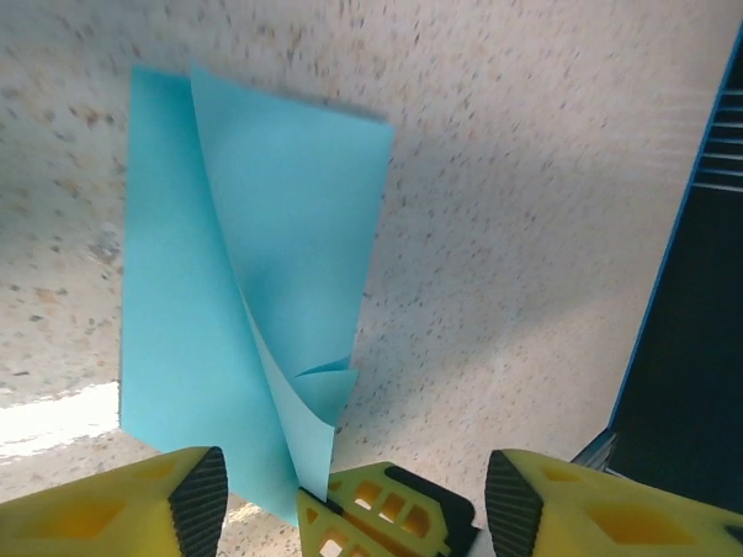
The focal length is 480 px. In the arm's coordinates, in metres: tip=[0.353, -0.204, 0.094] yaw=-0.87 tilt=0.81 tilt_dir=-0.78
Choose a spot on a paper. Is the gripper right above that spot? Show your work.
Paper: pixel (254, 187)
Where the gripper would land: (162, 333)
Offset right in the picture ≈ 0.036 m
Offset up in the picture ≈ 0.040 m
Picture right, in the arm's axes = (cos(yaw), sin(yaw)) = (cos(-0.87), sin(-0.87)) = (0.645, -0.764)
Picture up, in the arm's axes = (-sin(yaw), cos(yaw)) = (0.764, 0.645)
Move = offset right × picture right + offset up × picture up = 0.036 × (0.645, -0.764) + 0.040 × (0.764, 0.645) = (0.054, -0.002) m
Goal = tip + move = (0.353, -0.204) + (0.054, -0.002) = (0.407, -0.206) m
Distance to move = √(0.054² + (-0.002)²) = 0.054 m
Lined up (within 0.02 m)? 0.054 ≥ 0.02, so no
